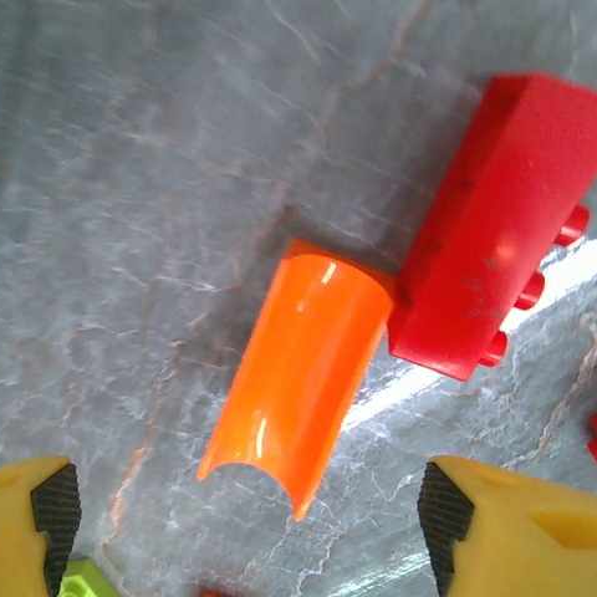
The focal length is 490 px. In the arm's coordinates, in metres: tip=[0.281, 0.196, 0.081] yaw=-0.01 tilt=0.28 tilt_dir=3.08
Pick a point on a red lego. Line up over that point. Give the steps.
Red lego: at (544, 133)
Spot straight below the gripper: (293, 353)
Offset right in the image ≈ 0.046 m
Offset up in the image ≈ 0.061 m
Image right, in the arm's axes = (cos(yaw), sin(yaw)) = (cos(-0.01), sin(-0.01)) = (1.000, -0.010)
Image up, in the arm's axes = (-sin(yaw), cos(yaw)) = (0.010, 1.000)
Move = offset right * image right + offset up * image up = 0.046 * (1.000, -0.010) + 0.061 * (0.010, 1.000) = (0.047, 0.061) m
Goal = tip + move = (0.281, 0.196) + (0.047, 0.061) = (0.328, 0.257) m
Length of the move = sqrt(0.047^2 + 0.061^2) = 0.077 m
Already lined up (within 0.02 m)? 0.077 >= 0.02, so no
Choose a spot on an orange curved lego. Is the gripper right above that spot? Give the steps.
Orange curved lego: at (328, 305)
Spot straight below the gripper: (293, 353)
Offset right in the image ≈ 0.008 m
Offset up in the image ≈ 0.013 m
Image right, in the arm's axes = (cos(yaw), sin(yaw)) = (cos(-0.01), sin(-0.01)) = (1.000, -0.010)
Image up, in the arm's axes = (-sin(yaw), cos(yaw)) = (0.010, 1.000)
Move = offset right * image right + offset up * image up = 0.008 * (1.000, -0.010) + 0.013 * (0.010, 1.000) = (0.008, 0.013) m
Goal = tip + move = (0.281, 0.196) + (0.008, 0.013) = (0.289, 0.209) m
Length of the move = sqrt(0.008^2 + 0.013^2) = 0.015 m
Lined up (within 0.02 m)? 0.015 < 0.02, so yes
